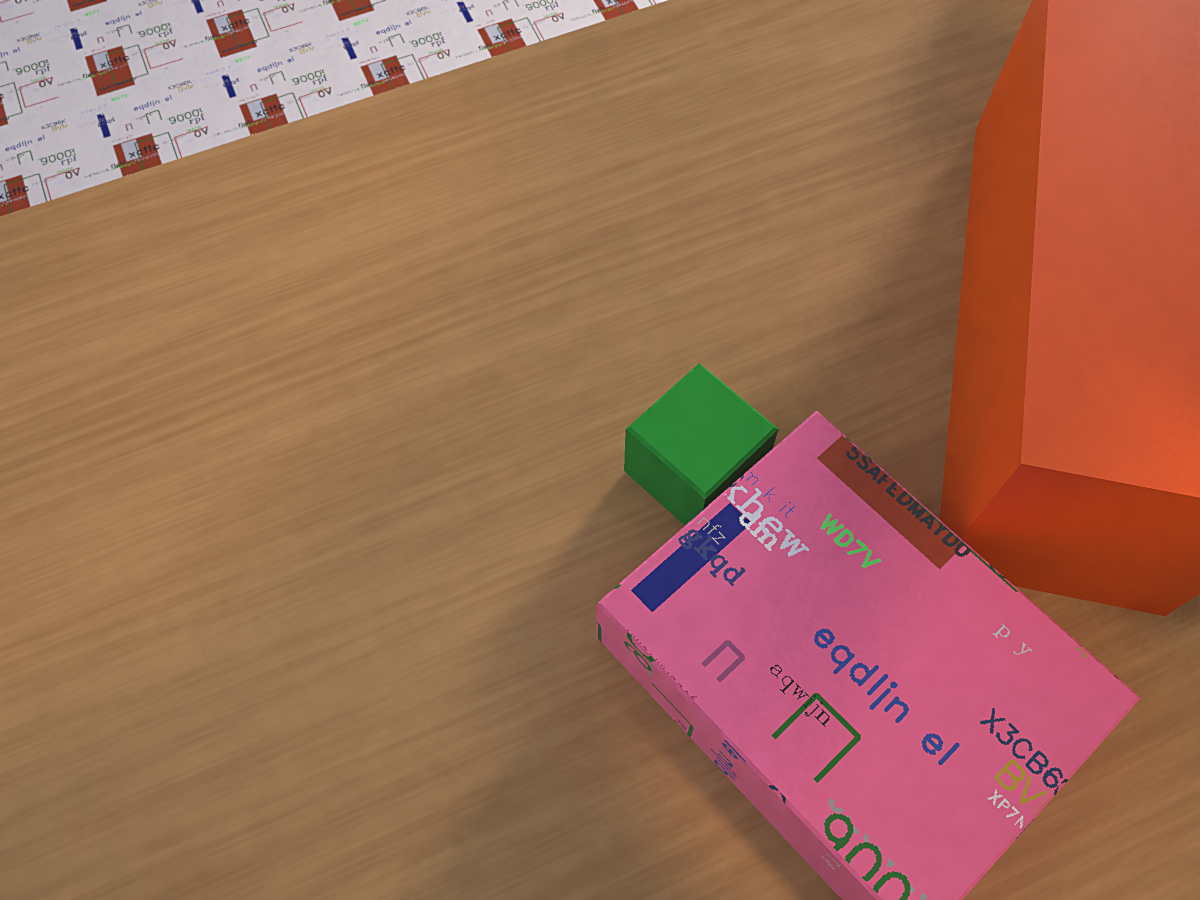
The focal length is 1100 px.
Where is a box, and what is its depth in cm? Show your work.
Pixel: (861, 672)
Opposite edges: (684, 526), (1025, 828)
Size in pixels = √((1025 − 684)² + (828 − 526)²) = 456 px
True size ≈ 9.4 cm
Depth = focal length × true size ÷ size in pixels = 1100 × 9.4 ÷ 456 = 22.7 cm
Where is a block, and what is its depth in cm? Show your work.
Pixel: (695, 443)
Opposite edges: (643, 488), (742, 399)
Size in pixels = √((742 − 643)² + (488 − 399)²) = 133 px
True size ≈ 3.4 cm
Depth = focal length × true size ÷ size in pixels = 1100 × 3.4 ÷ 133 = 28.1 cm
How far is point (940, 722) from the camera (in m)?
0.233
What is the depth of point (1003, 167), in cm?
28.9
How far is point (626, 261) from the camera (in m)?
0.318
